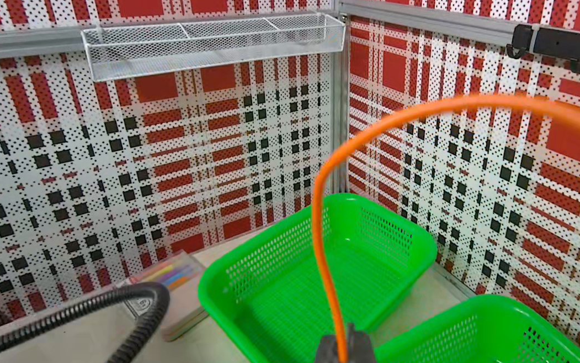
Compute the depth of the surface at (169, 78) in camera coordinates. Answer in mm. ~728 mm
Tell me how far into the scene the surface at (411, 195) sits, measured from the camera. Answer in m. ~0.804 m
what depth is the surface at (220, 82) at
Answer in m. ~0.773 m
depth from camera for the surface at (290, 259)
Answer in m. ~0.756 m
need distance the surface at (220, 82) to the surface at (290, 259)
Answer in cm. ~36.5 cm
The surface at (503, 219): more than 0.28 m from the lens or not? yes
